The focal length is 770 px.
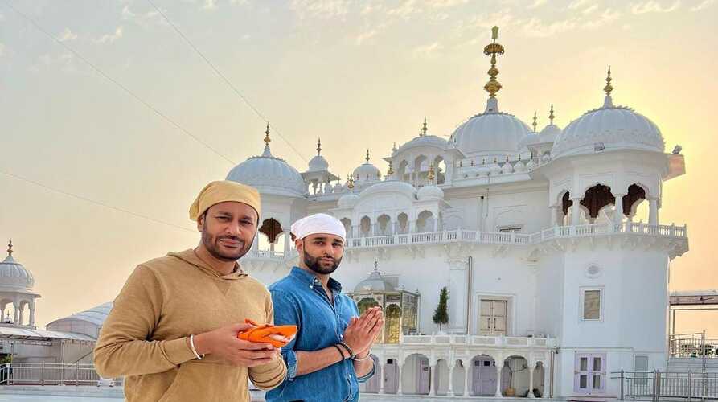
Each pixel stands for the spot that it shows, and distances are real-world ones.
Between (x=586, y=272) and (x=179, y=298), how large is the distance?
26.6 meters

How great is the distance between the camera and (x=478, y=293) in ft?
98.2

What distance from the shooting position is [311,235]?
3.93 m

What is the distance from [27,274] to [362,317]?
169ft

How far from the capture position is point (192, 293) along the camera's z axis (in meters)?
2.79

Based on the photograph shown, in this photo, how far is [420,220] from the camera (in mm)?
32719

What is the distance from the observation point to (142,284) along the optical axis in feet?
8.94

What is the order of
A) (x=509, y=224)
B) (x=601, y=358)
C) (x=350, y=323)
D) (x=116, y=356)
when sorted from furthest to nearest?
(x=509, y=224)
(x=601, y=358)
(x=350, y=323)
(x=116, y=356)

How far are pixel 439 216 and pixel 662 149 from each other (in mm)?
8899

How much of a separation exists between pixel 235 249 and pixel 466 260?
27.8 meters

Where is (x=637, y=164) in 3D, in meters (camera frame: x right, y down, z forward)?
(10.07, -1.32, 27.86)

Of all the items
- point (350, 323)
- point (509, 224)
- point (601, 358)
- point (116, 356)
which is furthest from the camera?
point (509, 224)

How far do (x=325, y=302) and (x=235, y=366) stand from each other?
111cm

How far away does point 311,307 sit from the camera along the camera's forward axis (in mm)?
3768

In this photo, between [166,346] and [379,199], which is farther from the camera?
[379,199]

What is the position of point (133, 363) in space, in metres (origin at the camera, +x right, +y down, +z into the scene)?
(-0.76, 0.54, 2.59)

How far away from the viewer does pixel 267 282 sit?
34.7m

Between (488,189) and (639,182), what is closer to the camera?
(639,182)

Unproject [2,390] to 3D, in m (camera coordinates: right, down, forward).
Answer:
(-10.44, 5.55, 22.62)

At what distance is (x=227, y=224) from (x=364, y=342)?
1.17m

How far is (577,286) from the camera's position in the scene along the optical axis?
27844 millimetres

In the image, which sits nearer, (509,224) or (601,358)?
(601,358)

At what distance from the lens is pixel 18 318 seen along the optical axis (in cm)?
4934
